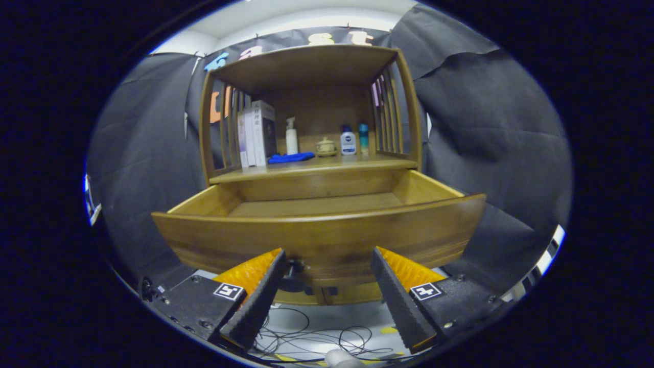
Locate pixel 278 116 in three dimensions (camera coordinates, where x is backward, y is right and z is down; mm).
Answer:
(-617, -228, -343)

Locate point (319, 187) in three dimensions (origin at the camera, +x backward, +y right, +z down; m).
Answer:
(-0.453, -0.033, 0.003)

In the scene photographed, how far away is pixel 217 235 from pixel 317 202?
29.2 centimetres

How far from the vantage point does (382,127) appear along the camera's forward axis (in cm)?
53.4

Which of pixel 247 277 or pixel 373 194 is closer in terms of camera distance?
pixel 247 277

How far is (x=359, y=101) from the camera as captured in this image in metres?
0.607

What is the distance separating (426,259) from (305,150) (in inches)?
24.56

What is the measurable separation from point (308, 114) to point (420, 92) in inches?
30.09

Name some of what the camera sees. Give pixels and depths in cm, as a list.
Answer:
- pulled-out wooden drawer [319, 236]: 14.7 cm
- countertop [311, 167]: 36.3 cm

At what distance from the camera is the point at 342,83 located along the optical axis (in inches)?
22.01

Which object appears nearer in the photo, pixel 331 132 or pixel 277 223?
pixel 277 223

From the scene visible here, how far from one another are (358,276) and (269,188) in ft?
1.218

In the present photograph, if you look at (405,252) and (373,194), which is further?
(373,194)

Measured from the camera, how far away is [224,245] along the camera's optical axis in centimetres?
15.3

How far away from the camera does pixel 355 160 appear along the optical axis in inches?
18.12

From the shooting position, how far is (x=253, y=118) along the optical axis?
18.51 inches

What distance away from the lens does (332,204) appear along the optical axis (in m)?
0.407

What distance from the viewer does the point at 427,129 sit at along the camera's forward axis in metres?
0.871
